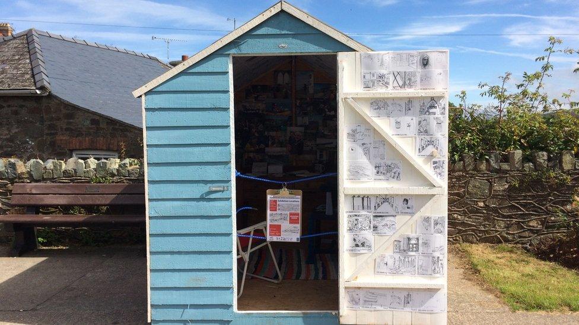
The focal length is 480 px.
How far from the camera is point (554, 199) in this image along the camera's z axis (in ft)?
22.0

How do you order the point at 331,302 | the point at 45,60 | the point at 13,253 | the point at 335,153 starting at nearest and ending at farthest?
the point at 331,302
the point at 13,253
the point at 335,153
the point at 45,60

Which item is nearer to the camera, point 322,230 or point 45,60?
point 322,230

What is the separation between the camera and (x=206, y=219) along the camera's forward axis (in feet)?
14.5

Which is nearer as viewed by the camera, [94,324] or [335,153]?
[94,324]

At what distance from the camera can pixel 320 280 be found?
5766 mm

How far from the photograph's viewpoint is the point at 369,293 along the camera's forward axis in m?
4.31

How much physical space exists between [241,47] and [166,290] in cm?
236

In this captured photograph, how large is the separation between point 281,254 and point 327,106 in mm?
3009

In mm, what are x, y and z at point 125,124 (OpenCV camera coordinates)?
(-3377, -782, 9883)

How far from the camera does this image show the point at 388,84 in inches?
165

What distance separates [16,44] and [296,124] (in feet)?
25.7

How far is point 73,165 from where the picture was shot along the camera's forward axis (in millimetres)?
7586

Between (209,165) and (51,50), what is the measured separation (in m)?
9.60

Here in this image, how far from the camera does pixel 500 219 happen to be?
687 cm

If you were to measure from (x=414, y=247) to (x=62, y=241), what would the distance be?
19.5ft

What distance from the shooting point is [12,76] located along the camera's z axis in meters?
10.1

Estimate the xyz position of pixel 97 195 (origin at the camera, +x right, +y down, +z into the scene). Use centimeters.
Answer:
(-293, 51, 733)

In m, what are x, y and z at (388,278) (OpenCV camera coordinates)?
(0.88, 1.04, 4.29)

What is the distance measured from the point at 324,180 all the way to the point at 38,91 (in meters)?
5.99

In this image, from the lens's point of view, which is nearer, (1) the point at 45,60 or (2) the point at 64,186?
(2) the point at 64,186

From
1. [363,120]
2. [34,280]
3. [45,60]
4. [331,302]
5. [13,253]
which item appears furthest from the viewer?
[45,60]

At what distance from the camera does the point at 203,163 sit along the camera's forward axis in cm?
440
